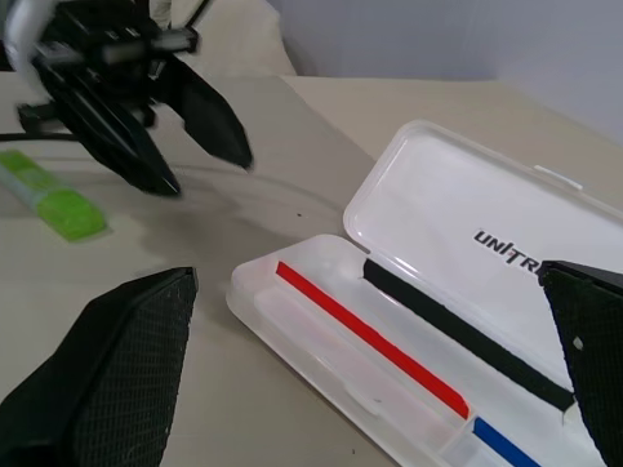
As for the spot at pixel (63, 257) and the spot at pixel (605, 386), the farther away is the spot at pixel (63, 257).
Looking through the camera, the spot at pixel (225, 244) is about 13 inches away.
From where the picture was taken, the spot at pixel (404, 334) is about 10 inches away.
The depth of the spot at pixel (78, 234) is 12 inches.
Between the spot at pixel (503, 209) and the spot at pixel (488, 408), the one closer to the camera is the spot at pixel (488, 408).
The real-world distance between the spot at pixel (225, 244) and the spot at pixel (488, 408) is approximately 7 inches.
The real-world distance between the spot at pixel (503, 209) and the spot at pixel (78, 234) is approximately 9 inches.
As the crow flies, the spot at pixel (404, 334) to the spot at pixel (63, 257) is 7 inches.
